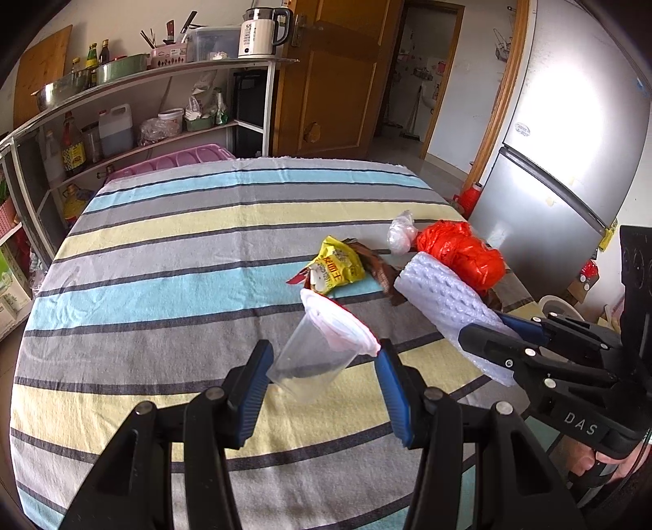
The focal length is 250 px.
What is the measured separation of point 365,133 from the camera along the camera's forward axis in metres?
1.454

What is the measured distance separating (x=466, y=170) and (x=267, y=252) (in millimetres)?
2592

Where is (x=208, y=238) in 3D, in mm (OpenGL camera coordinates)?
(-112, 41, -226)

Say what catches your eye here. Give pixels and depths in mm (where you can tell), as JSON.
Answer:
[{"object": "striped cloth", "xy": [163, 253], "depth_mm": 204}, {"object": "clear plastic cup", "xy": [310, 359]}]

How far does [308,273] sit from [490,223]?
85.2 centimetres

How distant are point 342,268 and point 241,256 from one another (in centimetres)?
9.1

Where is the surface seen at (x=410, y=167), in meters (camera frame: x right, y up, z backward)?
(0.808, 1.032, -2.026)

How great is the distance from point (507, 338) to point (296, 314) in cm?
14.4

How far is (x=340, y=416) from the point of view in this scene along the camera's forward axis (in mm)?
135

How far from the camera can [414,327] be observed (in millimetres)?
190

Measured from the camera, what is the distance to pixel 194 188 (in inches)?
11.43

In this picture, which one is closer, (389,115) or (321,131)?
(321,131)

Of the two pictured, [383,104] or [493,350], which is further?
[383,104]

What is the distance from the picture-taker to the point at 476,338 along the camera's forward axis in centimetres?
12.8

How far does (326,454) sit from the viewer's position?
0.118 m

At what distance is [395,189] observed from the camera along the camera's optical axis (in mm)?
367

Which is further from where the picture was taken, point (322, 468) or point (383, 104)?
point (383, 104)

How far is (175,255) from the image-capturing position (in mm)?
205
